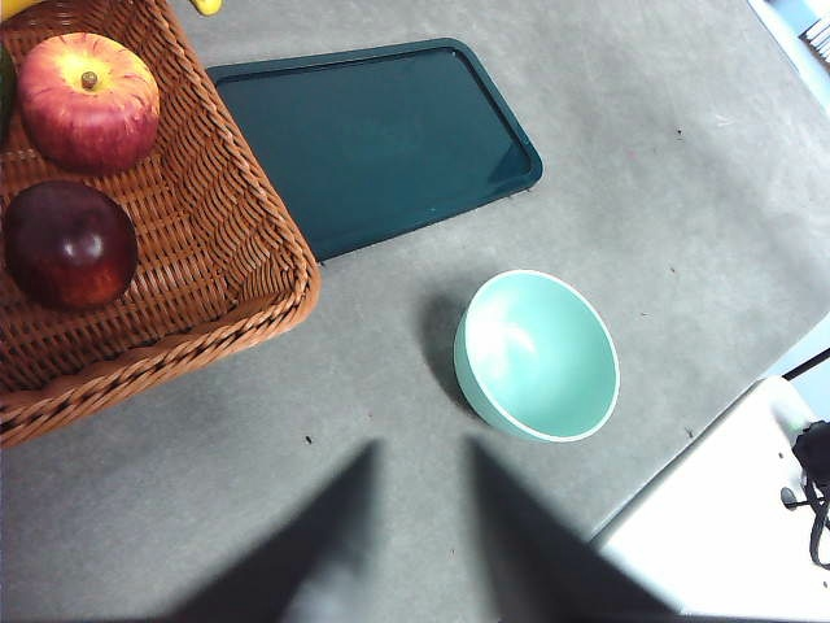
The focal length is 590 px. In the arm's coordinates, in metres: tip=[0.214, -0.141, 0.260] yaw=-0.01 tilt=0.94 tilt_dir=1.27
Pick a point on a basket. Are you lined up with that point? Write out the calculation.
Basket: pixel (226, 279)
Spot straight below the gripper: (263, 577)
Error right in the image ≈ -0.049 m
Error up in the image ≈ 0.166 m
Image right, in the arm's axes = (cos(yaw), sin(yaw)) = (cos(-0.01), sin(-0.01)) = (1.000, -0.010)
Image up, in the arm's axes = (-sin(yaw), cos(yaw)) = (0.010, 1.000)
Move = error right × image right + error up × image up = -0.049 × (1.000, -0.010) + 0.166 × (0.010, 1.000) = (-0.047, 0.166) m
Target = tip + move = (0.214, -0.141) + (-0.047, 0.166) = (0.167, 0.025) m
Length of the move = √((-0.047)² + 0.166²) = 0.173 m
Lined up (within 0.02 m)? 0.173 ≥ 0.02, so no
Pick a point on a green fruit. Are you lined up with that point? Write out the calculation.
Green fruit: pixel (7, 68)
Spot straight below the gripper: (263, 577)
Error right in the image ≈ -0.178 m
Error up in the image ≈ 0.235 m
Image right, in the arm's axes = (cos(yaw), sin(yaw)) = (cos(-0.01), sin(-0.01)) = (1.000, -0.010)
Image up, in the arm's axes = (-sin(yaw), cos(yaw)) = (0.010, 1.000)
Move = error right × image right + error up × image up = -0.178 × (1.000, -0.010) + 0.235 × (0.010, 1.000) = (-0.176, 0.237) m
Target = tip + move = (0.214, -0.141) + (-0.176, 0.237) = (0.038, 0.096) m
Length of the move = √((-0.176)² + 0.237²) = 0.295 m
Lined up (within 0.02 m)? 0.295 ≥ 0.02, so no
